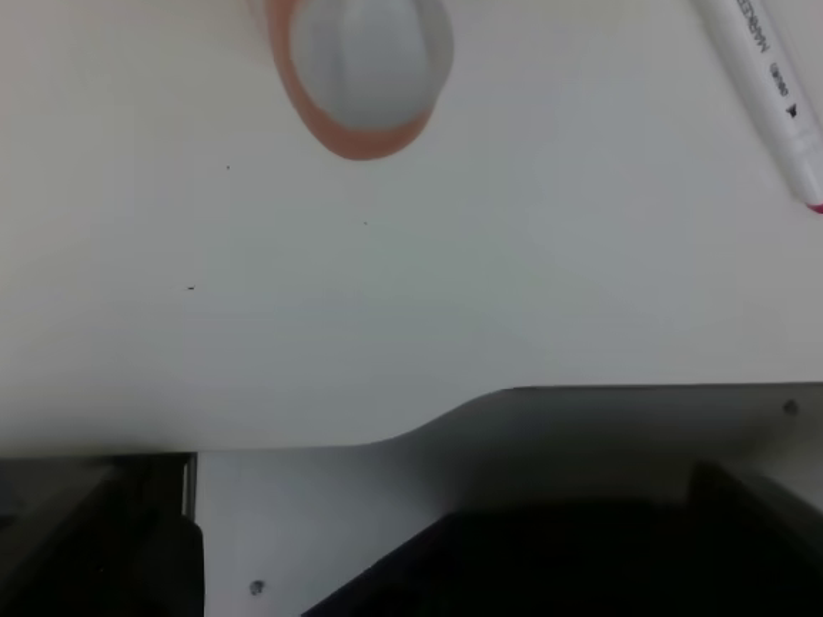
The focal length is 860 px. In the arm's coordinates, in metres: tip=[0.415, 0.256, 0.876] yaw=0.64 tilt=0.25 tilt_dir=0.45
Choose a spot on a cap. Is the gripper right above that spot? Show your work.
Cap: pixel (372, 49)
Where the gripper would land: (263, 158)
Error right in the picture ~ 0.008 m
Error up in the picture ~ 0.053 m
Picture right, in the arm's axes = (cos(yaw), sin(yaw)) = (cos(0.64), sin(0.64)) = (0.802, 0.597)
Picture up, in the arm's axes = (-sin(yaw), cos(yaw)) = (-0.597, 0.802)
Move = error right * picture right + error up * picture up = 0.008 * (0.802, 0.597) + 0.053 * (-0.597, 0.802) = (-0.025, 0.047) m
Goal = tip + move = (0.415, 0.256) + (-0.025, 0.047) = (0.390, 0.303) m
Distance to move = sqrt((-0.025)**2 + 0.047**2) = 0.053 m
Lined up (within 0.02 m)? 0.053 >= 0.02, so no
